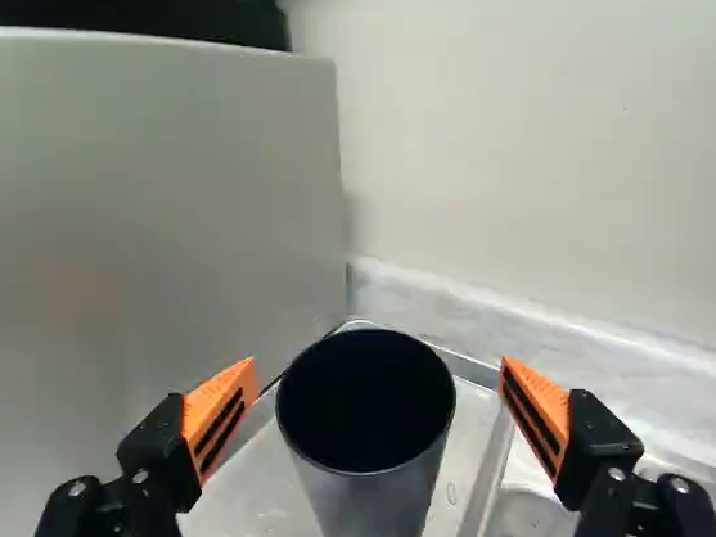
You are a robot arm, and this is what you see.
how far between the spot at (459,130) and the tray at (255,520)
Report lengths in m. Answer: 0.404 meters.
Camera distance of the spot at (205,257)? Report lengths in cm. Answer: 23.1 centimeters.
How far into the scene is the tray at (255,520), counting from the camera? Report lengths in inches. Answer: 9.3 inches.
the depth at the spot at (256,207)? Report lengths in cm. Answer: 25.9 centimeters.
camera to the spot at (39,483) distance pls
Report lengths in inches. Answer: 6.8 inches.
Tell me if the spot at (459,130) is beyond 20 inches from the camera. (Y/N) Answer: N.
